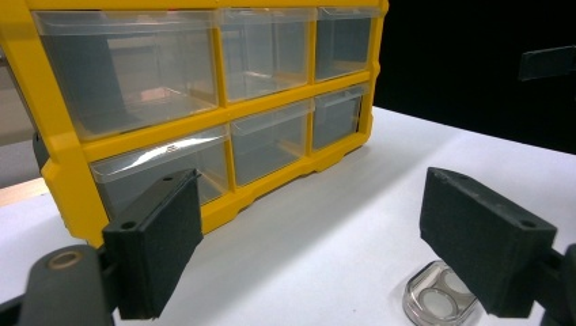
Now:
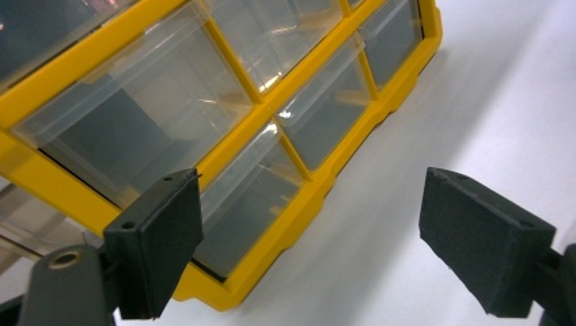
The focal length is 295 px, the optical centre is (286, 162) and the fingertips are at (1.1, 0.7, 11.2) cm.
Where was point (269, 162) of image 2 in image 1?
[204, 167]
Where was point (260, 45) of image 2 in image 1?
[236, 76]
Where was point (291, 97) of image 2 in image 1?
[249, 115]
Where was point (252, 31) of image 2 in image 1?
[235, 66]
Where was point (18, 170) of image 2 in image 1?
[16, 42]
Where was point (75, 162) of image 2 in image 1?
[59, 66]
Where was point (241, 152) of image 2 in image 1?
[188, 136]
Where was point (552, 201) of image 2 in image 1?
[399, 259]
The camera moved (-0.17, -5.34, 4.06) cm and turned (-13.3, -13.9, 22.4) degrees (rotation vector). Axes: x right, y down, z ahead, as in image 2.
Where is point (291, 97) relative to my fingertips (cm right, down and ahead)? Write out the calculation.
Same point in image 1: (249, 115)
Lens distortion: small
Without the rotation = (249, 115) rotated by (13.3, 13.9, -22.4) degrees = (289, 48)
Shift in y = 48 − 97 = -49 px
Pixels from centre = 48 − 162 = -114 px
Depth = (focal length × move down − pixels from centre × move ahead) ÷ shift = (295 × (-5.34) − (-114) × 4.06) ÷ (-49) = (-1575.3 − (-462.84)) ÷ (-49) = -1112.46 ÷ (-49) = 22.7 cm
Right of the camera = (x − centre x) × depth ÷ focal length = (291 − 286) × 22.7 ÷ 295 = 0.4 cm
Down from the camera = (y − centre y) × depth ÷ focal length = (97 − 162) × 22.7 ÷ 295 = -5.0 cm
Offset = (right, down, depth) − fingertips = (0.4, -5.0, 22.7) − (1.1, 0.7, 11.2) = (-0.7, -5.7, 11.5) cm
Would closing now pinch that exact spot? no
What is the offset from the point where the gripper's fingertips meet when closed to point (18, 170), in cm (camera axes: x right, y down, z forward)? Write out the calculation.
Same point in image 1: (16, 42)
Lens distortion: small
Without the rotation = (16, 42) rotated by (13.3, 13.9, -22.4) degrees = (77, 79)
Shift in y = 79 − 170 = -91 px
Pixels from centre = 79 − 162 = -83 px
Depth = (focal length × move down − pixels from centre × move ahead) ÷ shift = (295 × (-5.34) − (-83) × 4.06) ÷ (-91) = (-1575.3 − (-336.98)) ÷ (-91) = -1238.32 ÷ (-91) = 13.6 cm
Right of the camera = (x − centre x) × depth ÷ focal length = (18 − 286) × 13.6 ÷ 295 = -12.4 cm
Down from the camera = (y − centre y) × depth ÷ focal length = (170 − 162) × 13.6 ÷ 295 = 0.4 cm
Offset = (right, down, depth) − fingertips = (-12.4, 0.4, 13.6) − (1.1, 0.7, 11.2) = (-13.5, -0.3, 2.4) cm
Would closing now pinch that exact spot? no
